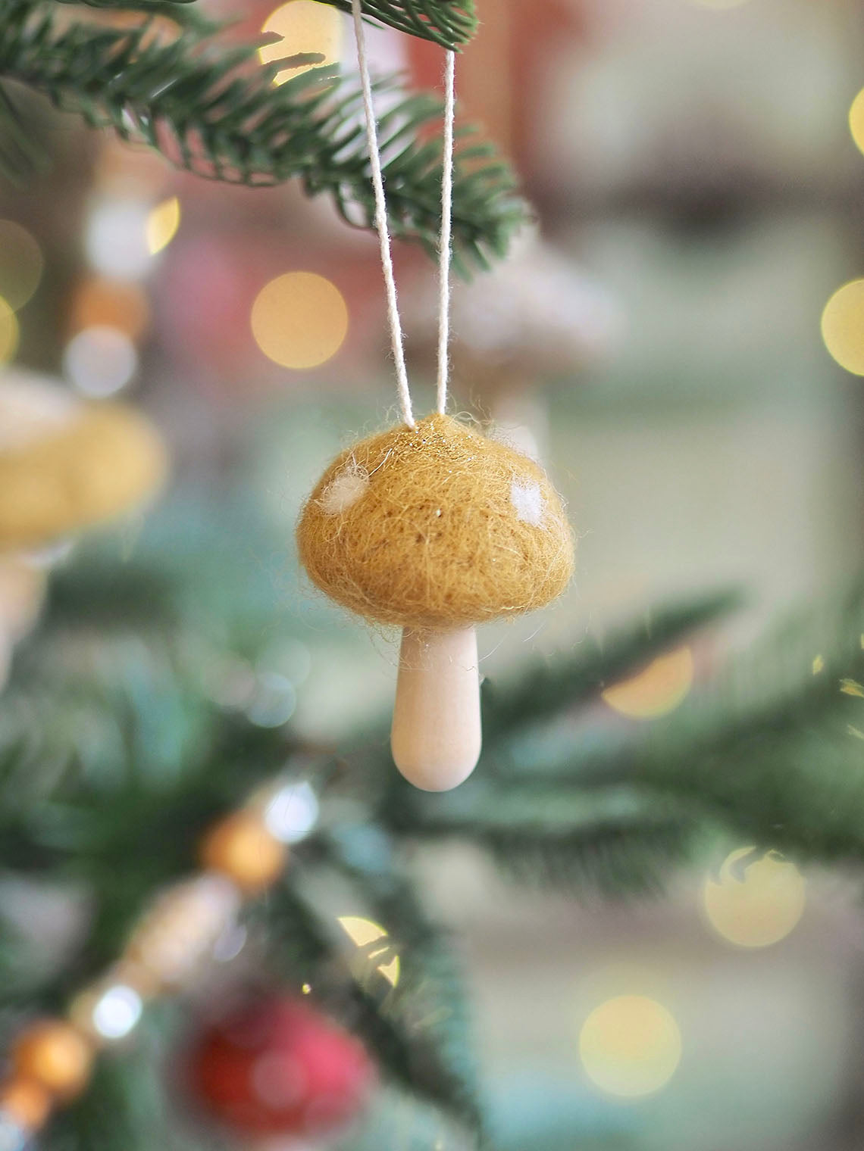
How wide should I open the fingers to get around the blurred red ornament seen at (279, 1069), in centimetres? 4.1 centimeters.
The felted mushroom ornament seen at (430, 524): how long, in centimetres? 12.2 centimeters.
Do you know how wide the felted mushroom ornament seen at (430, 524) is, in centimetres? 4.1 centimeters.
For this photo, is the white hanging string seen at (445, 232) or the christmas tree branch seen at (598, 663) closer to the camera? The white hanging string.
